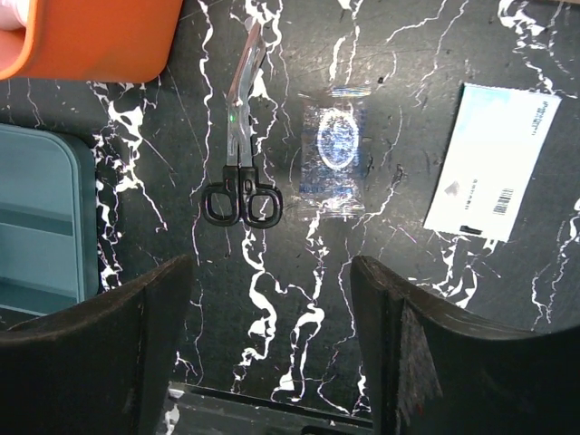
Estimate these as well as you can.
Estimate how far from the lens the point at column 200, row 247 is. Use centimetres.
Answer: 29.2 cm.
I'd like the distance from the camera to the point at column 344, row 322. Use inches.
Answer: 11.7 in.
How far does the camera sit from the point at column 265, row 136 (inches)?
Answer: 10.1 in.
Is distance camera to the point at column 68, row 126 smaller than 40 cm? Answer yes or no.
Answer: Yes.
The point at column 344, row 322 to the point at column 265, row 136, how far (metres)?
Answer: 0.163 m.
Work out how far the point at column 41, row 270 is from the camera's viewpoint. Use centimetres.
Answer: 31.9 cm.
